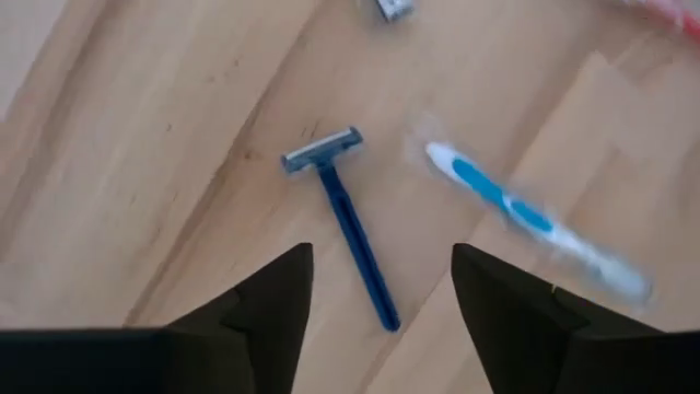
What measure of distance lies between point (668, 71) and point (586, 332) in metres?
0.233

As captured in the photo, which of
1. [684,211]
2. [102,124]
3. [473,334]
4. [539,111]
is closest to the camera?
[473,334]

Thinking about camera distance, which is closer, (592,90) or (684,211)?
(592,90)

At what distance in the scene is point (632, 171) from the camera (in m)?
0.215

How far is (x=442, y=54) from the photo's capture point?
0.610 ft

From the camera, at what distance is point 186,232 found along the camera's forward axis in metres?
0.181

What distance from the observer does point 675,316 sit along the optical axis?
0.780ft

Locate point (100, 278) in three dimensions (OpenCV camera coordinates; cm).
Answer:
(-12.8, 4.0, 17.8)

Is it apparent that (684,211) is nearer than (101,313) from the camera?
No

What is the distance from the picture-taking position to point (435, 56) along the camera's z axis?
0.609ft

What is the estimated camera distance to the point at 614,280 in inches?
8.86

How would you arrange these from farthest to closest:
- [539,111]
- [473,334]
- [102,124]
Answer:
[539,111]
[102,124]
[473,334]

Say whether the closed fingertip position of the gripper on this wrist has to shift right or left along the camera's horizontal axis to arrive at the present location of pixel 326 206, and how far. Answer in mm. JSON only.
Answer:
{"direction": "left", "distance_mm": 24}

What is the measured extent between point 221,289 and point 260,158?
0.240ft

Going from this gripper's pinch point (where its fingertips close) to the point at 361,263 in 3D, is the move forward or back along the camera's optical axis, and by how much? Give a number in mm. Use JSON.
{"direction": "forward", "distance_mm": 82}

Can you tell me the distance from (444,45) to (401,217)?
0.308 feet

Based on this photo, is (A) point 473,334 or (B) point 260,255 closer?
(A) point 473,334

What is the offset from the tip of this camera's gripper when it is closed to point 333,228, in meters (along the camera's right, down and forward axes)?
(-0.021, -0.004, 0.083)

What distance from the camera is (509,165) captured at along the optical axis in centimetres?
20.2

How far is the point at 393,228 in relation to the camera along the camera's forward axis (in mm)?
197

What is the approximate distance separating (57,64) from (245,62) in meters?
0.084

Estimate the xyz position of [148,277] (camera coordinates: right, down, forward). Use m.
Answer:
(-0.106, 0.040, 0.181)

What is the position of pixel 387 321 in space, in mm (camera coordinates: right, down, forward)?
(20, 69, 200)

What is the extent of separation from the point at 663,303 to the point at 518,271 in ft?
0.760

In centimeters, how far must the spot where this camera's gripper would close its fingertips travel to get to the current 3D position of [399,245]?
9.1

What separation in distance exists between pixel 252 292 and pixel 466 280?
0.057 meters

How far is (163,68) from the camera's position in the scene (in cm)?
16.8
